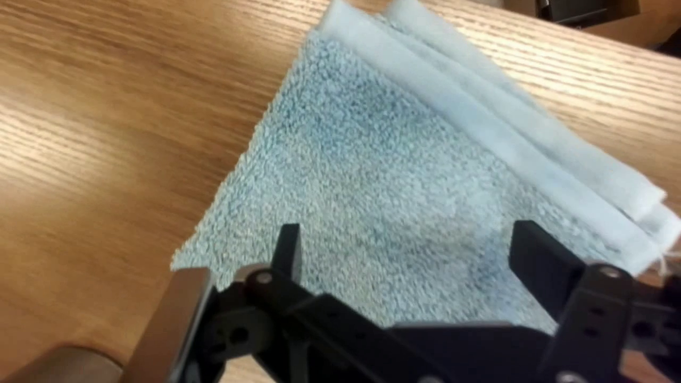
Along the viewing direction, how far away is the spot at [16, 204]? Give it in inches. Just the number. 9.0
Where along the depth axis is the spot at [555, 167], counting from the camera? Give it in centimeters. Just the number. 16.8
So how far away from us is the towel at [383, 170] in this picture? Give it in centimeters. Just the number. 18.1
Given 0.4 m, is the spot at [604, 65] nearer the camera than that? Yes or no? Yes
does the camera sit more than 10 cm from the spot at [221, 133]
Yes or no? Yes
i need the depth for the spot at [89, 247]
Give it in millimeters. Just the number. 228
